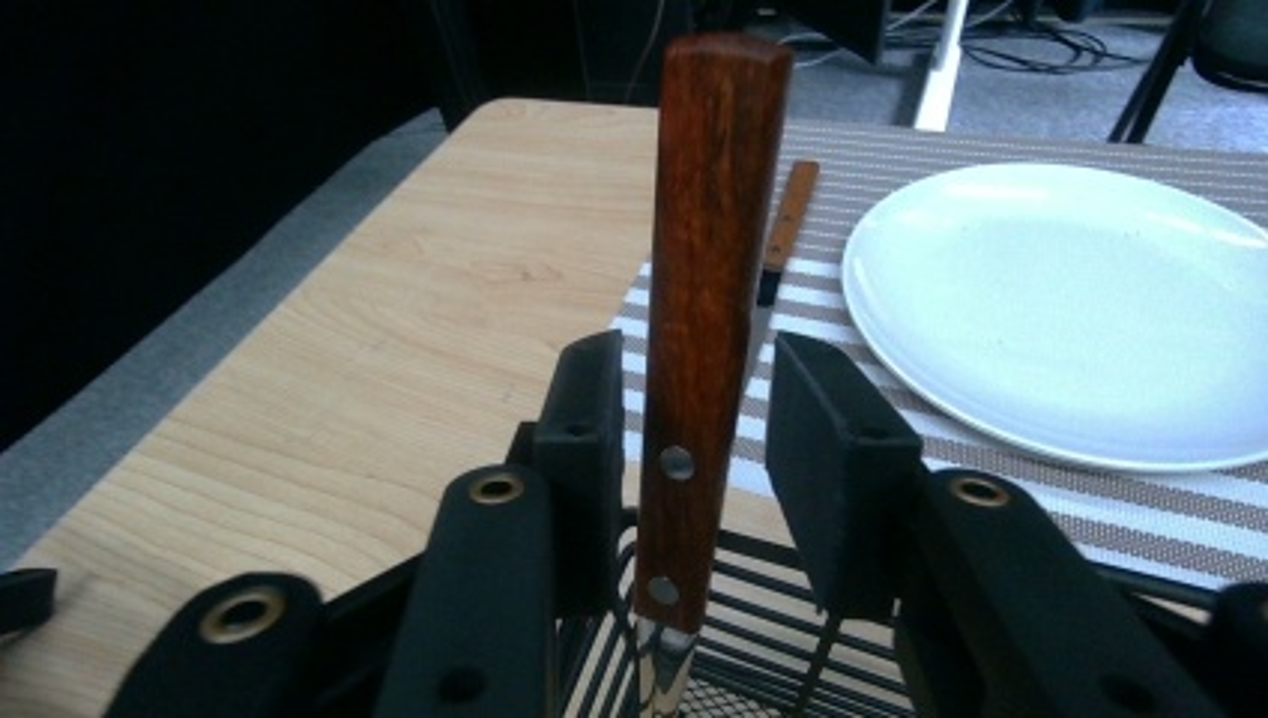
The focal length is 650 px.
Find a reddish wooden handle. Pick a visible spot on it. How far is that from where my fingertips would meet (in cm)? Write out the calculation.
Where the fingertips would meet: pixel (684, 396), depth ≈ 11.2 cm
Reddish wooden handle: pixel (725, 79), depth ≈ 8.1 cm
Ahead = object depth - fingertip depth = 8.1 - 11.2 = -3.1 cm
Right of the fingertips ≈ 0.3 cm
Down from the fingertips ≈ -4.1 cm
Distance = √(ahead² + right² + down²) = √((-3.1)² + 0.3² + (-4.1)²) = 5.1 cm
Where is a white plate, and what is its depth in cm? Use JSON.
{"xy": [1060, 285], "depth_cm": 31.8}
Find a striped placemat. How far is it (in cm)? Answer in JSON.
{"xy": [1173, 528], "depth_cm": 23.7}
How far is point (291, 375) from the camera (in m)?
0.347
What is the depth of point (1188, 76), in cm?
149.0
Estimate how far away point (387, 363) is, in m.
0.345
